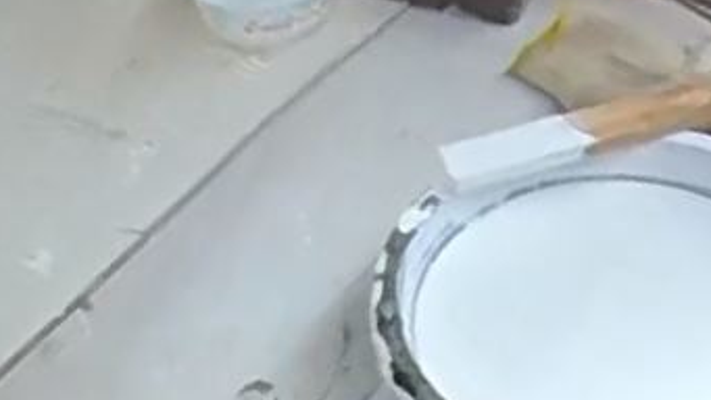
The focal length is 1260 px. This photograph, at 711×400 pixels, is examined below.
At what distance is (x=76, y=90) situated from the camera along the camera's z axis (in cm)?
86.0

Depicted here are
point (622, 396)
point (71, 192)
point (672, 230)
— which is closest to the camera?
point (622, 396)

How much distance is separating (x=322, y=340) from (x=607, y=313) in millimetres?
169

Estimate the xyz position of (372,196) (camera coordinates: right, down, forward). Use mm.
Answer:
(10, -2, 773)

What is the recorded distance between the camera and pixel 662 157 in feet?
2.157

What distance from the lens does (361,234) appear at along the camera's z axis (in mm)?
750

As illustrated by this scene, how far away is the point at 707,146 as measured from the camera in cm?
64.7

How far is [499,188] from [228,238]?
181 millimetres

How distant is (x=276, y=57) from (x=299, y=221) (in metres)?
0.157

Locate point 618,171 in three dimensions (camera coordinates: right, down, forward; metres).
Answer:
(0.138, -0.015, 0.665)

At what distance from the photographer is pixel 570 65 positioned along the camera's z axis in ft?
2.597

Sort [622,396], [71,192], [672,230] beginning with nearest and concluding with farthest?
[622,396]
[672,230]
[71,192]

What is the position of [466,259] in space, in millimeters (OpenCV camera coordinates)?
(55, 30, 633)

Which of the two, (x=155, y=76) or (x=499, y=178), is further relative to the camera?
(x=155, y=76)

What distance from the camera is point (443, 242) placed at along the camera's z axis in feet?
2.088

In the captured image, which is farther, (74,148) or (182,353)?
(74,148)

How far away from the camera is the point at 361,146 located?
79.8 cm

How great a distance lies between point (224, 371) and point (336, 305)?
0.073m

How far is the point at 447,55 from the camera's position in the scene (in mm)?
874

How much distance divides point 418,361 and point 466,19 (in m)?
0.394

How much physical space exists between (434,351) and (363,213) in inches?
7.85

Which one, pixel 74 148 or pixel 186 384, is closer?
pixel 186 384

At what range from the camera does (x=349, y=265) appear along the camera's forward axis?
73.3cm
